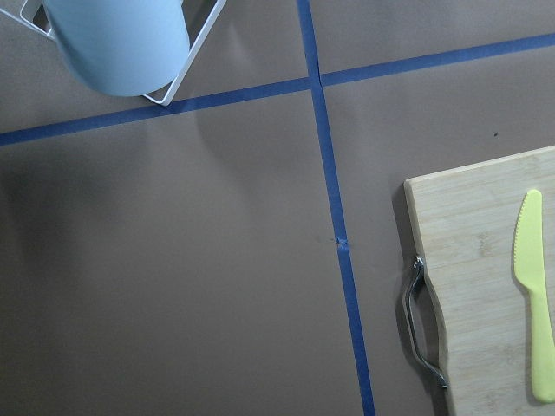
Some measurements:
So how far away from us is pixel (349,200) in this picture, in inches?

approx. 13.0 inches

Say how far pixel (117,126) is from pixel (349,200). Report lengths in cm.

approx. 19.9 centimetres

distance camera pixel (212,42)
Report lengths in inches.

approx. 12.7 inches

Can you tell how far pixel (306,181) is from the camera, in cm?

approx. 32.9 centimetres

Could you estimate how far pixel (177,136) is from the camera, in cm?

approx. 32.8 centimetres

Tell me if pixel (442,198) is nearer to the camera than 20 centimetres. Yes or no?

no

